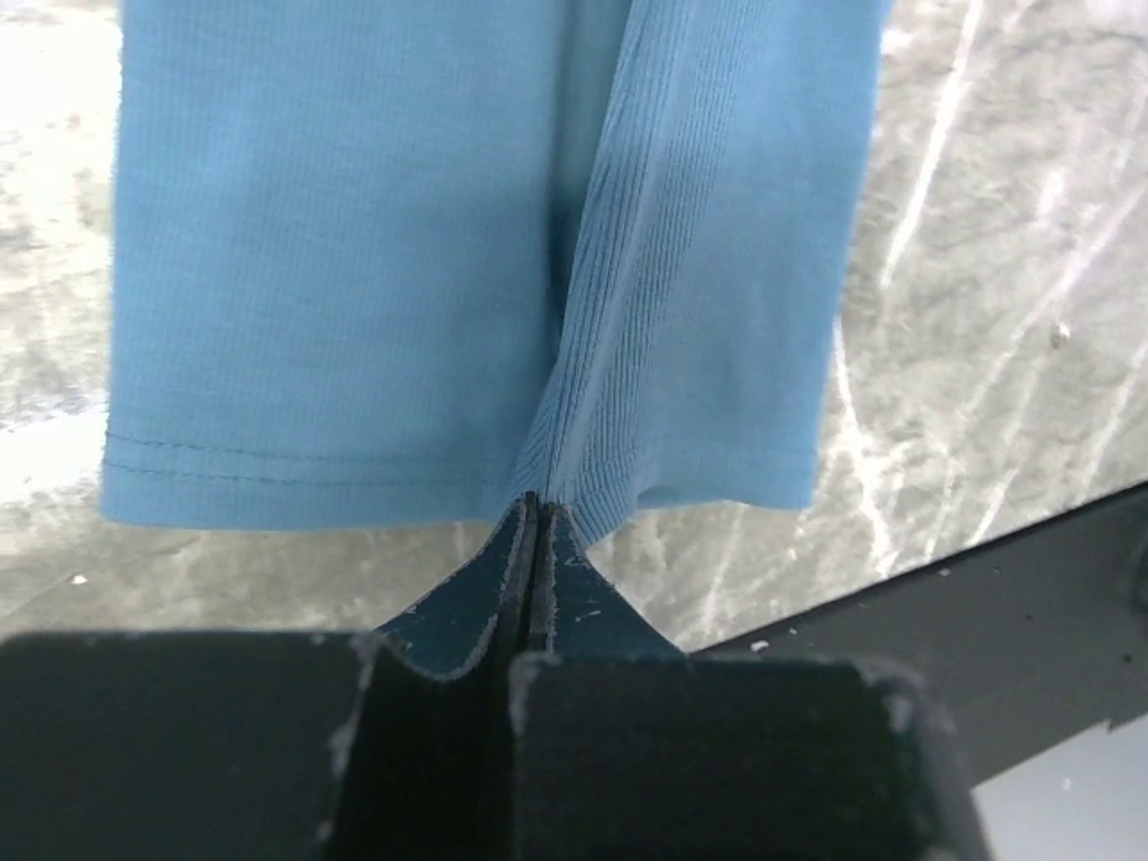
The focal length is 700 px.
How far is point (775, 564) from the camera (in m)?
0.226
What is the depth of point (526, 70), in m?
0.154
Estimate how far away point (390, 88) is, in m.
0.147
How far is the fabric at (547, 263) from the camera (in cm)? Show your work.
Physical span ≈ 17.4 cm
Edges: (116, 249), (842, 274)
Span in the image = √((842 - 116)² + (274 - 249)²) = 726 px
Distance from the camera = focal length × physical span / span in the image = 700 × 17.4 / 726 = 16.8 cm
